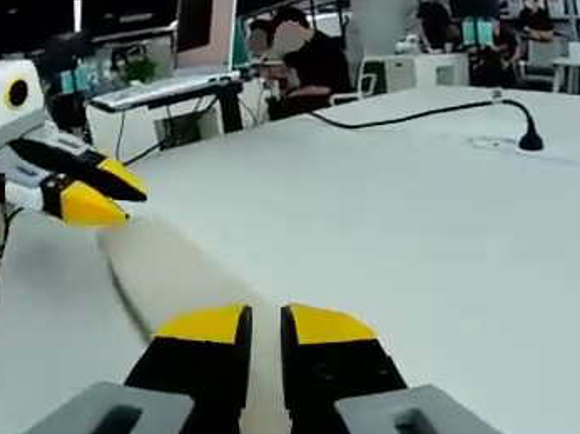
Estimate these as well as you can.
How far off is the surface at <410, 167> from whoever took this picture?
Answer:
The camera is 0.400 meters from the surface at <410, 167>.
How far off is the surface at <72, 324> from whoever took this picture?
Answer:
The camera is 0.198 meters from the surface at <72, 324>.
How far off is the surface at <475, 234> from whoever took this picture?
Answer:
The camera is 0.249 meters from the surface at <475, 234>.
